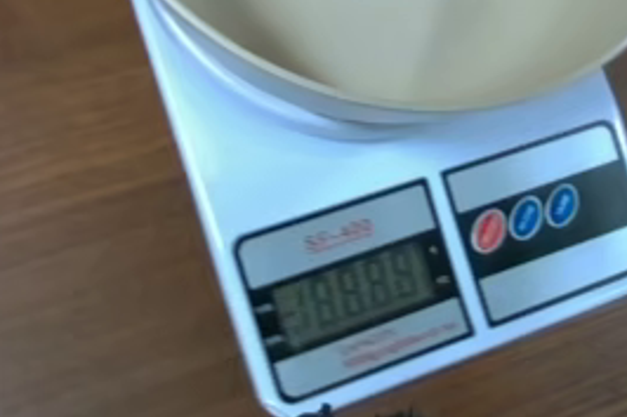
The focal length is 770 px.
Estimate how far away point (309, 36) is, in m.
0.245
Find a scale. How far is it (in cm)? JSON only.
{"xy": [413, 241], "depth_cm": 25.6}
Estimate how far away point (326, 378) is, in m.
0.245
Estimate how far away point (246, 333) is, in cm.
24.1
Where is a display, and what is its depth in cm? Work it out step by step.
Position in the image: (378, 286)
Opposite edges: (281, 319), (428, 269)
Apparent span = √((428 - 281)² + (319 - 269)²) = 155 px
Physical span ≈ 5.1 cm
Depth = focal length × physical span / apparent span = 770 × 5.1 / 155 = 25.3 cm
